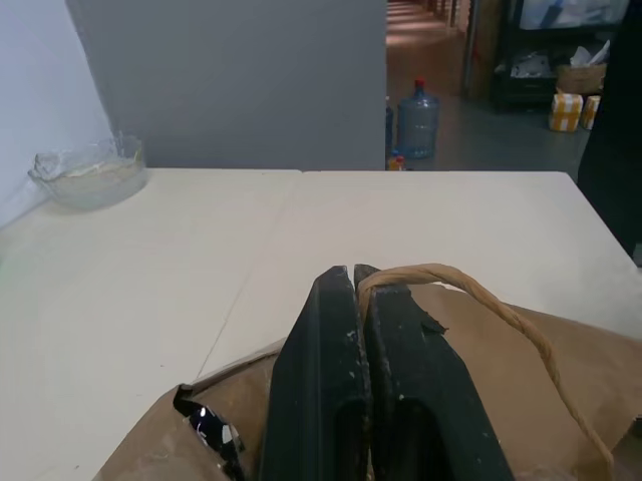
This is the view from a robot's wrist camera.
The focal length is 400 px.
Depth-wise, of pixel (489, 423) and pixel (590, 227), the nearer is pixel (489, 423).
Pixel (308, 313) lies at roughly 7.3 centimeters from the camera.
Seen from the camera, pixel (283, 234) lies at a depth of 48.7 centimeters.
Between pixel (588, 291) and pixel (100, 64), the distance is 84.5 centimeters.
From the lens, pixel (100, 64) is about 73.1 centimeters away.
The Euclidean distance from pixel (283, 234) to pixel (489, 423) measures 43.7 centimeters.
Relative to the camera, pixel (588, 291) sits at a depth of 36.6 centimeters.
